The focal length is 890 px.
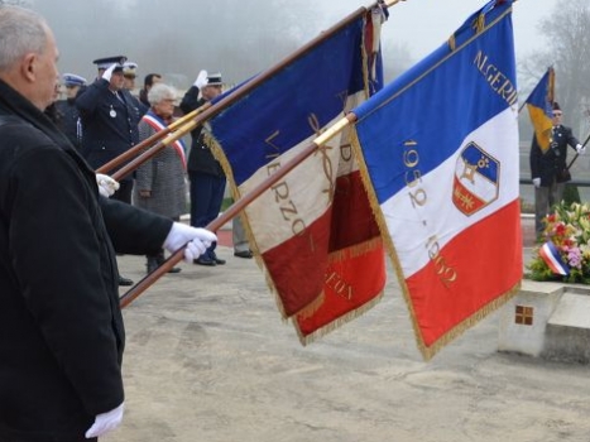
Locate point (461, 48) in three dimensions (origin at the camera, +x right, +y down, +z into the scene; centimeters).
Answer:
(71, -74, 377)

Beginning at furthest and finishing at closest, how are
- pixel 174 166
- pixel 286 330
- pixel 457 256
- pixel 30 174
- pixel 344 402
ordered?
pixel 174 166, pixel 286 330, pixel 344 402, pixel 457 256, pixel 30 174

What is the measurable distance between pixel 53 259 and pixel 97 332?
212mm

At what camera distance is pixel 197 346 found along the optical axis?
592cm

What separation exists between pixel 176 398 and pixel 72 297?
2781 millimetres

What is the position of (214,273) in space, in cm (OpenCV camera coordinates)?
(-79, 51, 878)

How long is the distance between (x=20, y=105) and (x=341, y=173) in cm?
201

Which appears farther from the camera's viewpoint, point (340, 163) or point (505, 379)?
point (505, 379)

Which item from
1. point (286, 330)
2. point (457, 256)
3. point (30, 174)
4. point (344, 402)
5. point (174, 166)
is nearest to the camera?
point (30, 174)

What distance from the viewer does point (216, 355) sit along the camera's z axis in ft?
18.7

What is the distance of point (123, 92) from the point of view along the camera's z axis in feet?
28.0

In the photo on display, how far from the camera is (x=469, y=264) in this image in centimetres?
389

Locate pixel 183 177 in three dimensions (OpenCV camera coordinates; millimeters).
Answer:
(-1108, -436, 9022)

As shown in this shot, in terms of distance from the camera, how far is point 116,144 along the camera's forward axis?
27.3 feet

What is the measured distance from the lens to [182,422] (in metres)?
4.48

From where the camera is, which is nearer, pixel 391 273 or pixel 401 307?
pixel 401 307

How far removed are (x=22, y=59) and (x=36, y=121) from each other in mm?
159

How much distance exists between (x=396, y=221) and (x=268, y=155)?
71cm

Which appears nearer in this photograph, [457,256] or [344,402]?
[457,256]

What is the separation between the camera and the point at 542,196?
12.9 m

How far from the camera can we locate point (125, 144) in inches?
331

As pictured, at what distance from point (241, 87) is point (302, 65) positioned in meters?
0.34

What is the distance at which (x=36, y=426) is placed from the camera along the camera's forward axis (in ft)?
7.61
